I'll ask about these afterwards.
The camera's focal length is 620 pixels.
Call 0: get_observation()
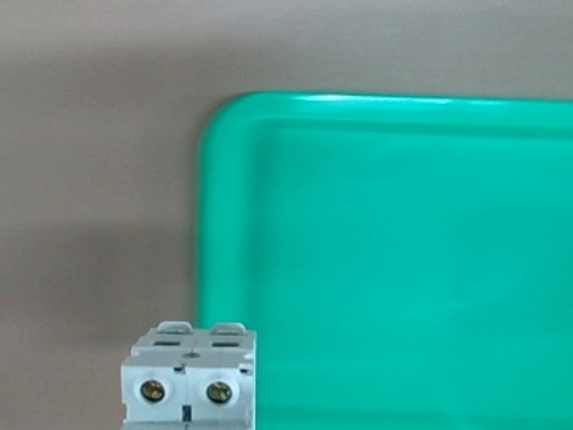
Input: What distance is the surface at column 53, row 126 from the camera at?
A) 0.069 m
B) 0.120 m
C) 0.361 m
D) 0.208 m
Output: C)
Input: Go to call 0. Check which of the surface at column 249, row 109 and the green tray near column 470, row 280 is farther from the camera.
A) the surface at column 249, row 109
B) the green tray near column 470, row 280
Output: B)
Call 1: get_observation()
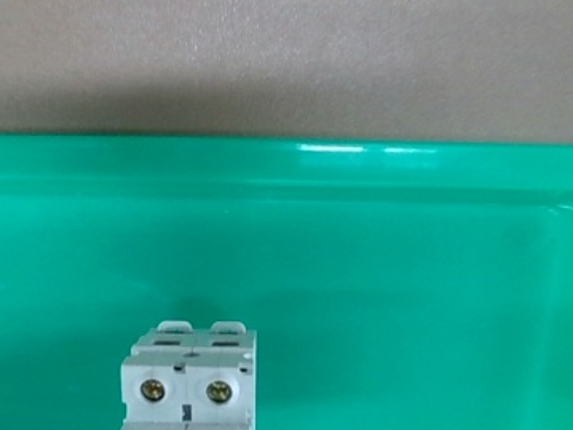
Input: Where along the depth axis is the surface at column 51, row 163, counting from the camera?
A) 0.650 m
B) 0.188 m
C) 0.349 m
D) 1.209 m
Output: B)
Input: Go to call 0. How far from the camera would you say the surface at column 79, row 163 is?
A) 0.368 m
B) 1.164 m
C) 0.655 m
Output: A)
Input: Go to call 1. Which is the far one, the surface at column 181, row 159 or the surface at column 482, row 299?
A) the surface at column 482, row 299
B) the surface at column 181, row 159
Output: A)
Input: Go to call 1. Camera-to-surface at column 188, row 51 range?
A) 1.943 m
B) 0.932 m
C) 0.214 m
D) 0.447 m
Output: C)
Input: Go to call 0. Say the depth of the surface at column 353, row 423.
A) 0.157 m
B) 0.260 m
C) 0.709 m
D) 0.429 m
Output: D)
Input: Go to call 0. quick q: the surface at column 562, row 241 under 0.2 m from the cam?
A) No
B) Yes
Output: A)
